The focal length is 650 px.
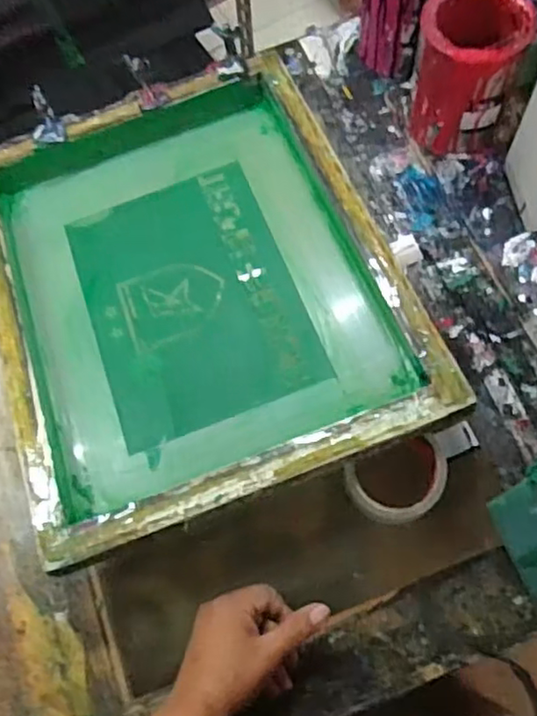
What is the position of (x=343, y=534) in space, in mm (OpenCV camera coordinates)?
(74, 173, 635)

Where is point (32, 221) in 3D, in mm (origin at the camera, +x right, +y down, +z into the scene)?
(-279, -161, 763)

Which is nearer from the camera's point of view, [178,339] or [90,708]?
[90,708]

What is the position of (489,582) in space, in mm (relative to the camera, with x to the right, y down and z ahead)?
(204, 207, 598)

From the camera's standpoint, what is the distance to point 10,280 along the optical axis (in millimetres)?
691

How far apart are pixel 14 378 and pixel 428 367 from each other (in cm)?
39.8

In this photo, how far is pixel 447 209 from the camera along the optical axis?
737 millimetres

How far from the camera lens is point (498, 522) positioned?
59.5 centimetres

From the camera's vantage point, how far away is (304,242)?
2.354 ft

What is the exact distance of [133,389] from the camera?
0.660m

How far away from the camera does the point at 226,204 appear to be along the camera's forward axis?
762 mm

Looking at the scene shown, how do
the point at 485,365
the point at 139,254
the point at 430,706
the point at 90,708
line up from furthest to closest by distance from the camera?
the point at 430,706 > the point at 139,254 > the point at 485,365 > the point at 90,708

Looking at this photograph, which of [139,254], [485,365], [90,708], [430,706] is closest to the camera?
[90,708]

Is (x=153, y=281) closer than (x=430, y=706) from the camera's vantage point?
Yes

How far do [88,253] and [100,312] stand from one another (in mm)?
87

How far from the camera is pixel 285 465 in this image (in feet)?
1.857

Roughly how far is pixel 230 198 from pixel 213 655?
0.493 m

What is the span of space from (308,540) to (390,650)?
123 millimetres

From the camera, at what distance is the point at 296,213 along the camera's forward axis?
735 mm

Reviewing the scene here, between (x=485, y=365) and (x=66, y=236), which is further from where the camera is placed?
(x=66, y=236)

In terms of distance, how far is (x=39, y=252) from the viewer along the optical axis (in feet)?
2.447

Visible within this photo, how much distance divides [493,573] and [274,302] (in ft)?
1.124

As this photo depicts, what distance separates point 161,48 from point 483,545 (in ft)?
5.608
